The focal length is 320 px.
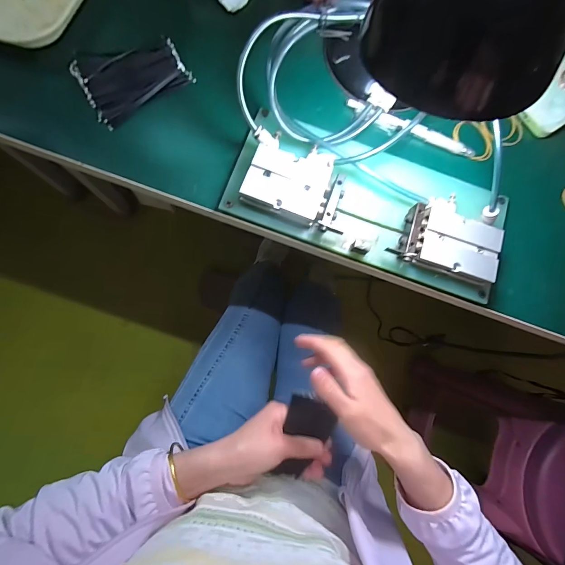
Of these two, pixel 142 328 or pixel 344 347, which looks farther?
pixel 142 328

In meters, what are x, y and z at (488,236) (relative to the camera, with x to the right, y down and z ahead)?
(0.198, -0.045, 0.303)

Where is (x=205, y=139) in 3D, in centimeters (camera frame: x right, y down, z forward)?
(-8.0, -14.7, 32.5)

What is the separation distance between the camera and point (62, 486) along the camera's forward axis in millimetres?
297

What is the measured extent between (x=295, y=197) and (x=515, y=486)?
27.13 inches

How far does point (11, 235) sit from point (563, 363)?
2.11 meters

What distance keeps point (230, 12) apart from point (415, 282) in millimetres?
356

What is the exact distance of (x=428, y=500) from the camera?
0.29 m

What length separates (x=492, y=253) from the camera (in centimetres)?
30.0

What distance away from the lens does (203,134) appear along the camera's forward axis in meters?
0.33

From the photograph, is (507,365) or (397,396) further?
(507,365)

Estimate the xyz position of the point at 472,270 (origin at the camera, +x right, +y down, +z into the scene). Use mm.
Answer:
(177, -11, 294)

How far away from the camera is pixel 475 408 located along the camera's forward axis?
84.6cm

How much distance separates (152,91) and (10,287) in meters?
1.55

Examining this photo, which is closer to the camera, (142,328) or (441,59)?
(441,59)

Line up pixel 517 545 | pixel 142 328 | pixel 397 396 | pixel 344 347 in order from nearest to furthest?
pixel 344 347 < pixel 517 545 < pixel 397 396 < pixel 142 328

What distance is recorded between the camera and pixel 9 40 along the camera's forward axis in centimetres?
31.2

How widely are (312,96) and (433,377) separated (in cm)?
84.8

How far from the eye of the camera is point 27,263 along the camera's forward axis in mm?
1360

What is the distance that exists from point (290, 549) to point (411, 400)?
2.602ft

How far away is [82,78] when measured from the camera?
315 millimetres

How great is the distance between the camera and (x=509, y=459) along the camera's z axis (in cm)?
61.0

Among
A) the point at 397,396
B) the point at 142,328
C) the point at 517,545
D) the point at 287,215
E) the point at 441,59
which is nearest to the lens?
the point at 441,59
